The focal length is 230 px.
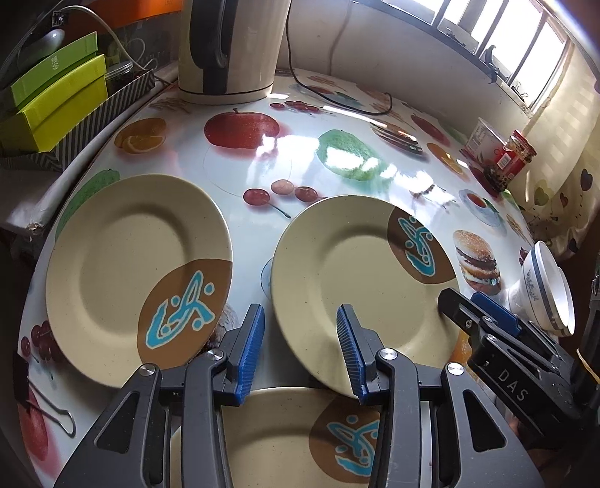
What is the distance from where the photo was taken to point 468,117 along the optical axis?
414 millimetres

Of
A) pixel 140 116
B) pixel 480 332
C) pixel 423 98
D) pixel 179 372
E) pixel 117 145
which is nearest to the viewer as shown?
pixel 179 372

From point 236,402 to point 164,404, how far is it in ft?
0.086

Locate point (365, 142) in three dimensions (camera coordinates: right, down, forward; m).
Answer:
(0.085, -0.136, 0.256)

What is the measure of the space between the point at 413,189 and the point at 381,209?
9.5 cm

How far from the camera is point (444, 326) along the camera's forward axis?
5.37 inches

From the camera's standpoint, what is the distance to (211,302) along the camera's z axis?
11.4 cm

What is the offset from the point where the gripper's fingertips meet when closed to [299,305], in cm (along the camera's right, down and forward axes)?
(0.1, -0.4, -0.5)

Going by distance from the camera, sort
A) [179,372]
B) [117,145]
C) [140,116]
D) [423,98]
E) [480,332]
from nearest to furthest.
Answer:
[179,372]
[480,332]
[117,145]
[140,116]
[423,98]

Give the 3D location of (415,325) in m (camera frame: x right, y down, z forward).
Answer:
(0.083, 0.052, 0.141)

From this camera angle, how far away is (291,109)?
261mm

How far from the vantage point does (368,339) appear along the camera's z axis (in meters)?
0.086

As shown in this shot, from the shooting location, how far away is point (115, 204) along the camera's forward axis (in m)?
0.131

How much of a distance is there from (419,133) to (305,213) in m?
0.335

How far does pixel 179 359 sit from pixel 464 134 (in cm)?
73.4

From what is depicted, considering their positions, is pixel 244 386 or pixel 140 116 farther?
pixel 140 116

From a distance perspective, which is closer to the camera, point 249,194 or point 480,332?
point 480,332

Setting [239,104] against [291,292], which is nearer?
[291,292]

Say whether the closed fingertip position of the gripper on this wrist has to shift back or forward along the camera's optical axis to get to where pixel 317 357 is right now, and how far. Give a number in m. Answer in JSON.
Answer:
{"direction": "back", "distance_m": 0.019}

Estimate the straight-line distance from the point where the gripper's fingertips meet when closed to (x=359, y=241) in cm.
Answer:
7.1

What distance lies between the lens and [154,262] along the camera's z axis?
125 mm

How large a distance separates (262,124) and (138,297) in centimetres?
21.4

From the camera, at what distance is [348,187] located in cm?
20.5

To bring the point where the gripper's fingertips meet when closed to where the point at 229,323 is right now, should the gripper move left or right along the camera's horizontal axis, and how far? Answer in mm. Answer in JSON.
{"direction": "left", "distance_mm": 41}

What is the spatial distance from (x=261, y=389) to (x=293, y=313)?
0.045m

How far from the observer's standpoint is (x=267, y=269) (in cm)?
15.0

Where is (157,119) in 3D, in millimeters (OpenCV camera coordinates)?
(-169, -159, 206)
